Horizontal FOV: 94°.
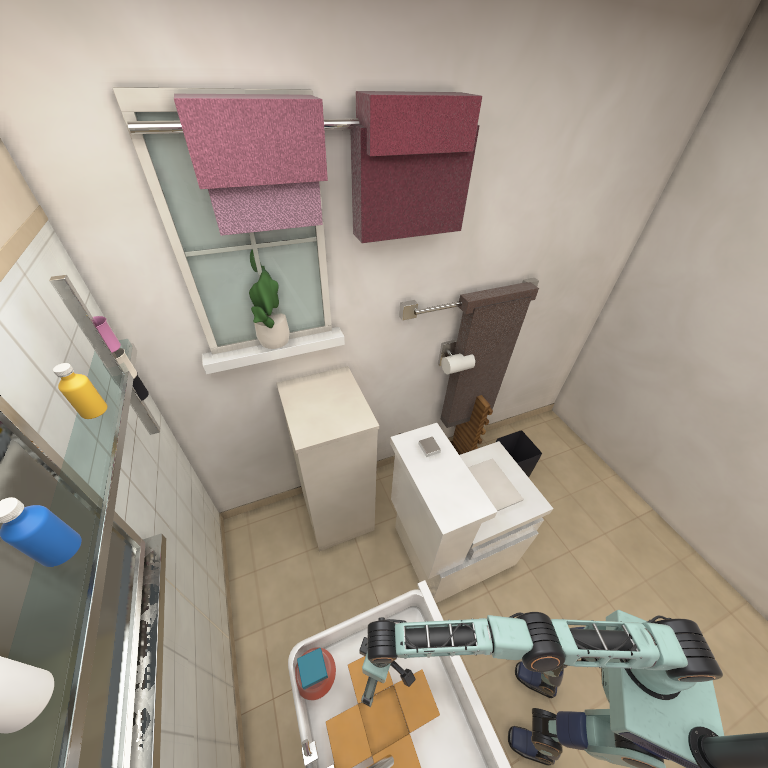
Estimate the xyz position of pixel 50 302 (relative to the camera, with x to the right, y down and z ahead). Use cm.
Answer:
(-87.6, -21.4, 93.1)

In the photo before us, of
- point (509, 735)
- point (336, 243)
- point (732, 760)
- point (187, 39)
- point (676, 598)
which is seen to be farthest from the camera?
point (676, 598)

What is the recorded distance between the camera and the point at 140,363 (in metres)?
1.411

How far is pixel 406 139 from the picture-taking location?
43.89 inches

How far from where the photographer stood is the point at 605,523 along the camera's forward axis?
7.660 ft

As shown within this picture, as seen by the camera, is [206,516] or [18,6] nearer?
[18,6]

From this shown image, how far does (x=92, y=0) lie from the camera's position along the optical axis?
0.817 metres

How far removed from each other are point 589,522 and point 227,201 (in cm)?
266.1

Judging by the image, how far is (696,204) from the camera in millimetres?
1797

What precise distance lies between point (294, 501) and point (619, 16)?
2.786m

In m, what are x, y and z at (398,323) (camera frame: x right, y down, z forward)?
(0.073, -0.307, 1.796)

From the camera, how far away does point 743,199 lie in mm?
1632

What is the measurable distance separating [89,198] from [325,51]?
0.810 meters

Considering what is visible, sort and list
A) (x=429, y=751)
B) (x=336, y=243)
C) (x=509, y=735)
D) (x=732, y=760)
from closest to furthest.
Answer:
(x=732, y=760) < (x=429, y=751) < (x=336, y=243) < (x=509, y=735)

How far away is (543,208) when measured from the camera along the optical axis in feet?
5.533

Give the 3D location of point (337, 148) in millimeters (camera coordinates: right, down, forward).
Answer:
(-157, -796, 1198)

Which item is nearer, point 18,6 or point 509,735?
point 18,6

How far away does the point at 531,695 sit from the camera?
66.45 inches

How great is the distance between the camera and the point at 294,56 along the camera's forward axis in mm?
1010

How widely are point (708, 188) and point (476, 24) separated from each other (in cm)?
144.7

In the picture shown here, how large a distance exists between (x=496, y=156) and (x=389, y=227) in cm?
56.5

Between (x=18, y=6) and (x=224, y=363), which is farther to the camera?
(x=224, y=363)

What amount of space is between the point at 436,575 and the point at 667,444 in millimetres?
1711
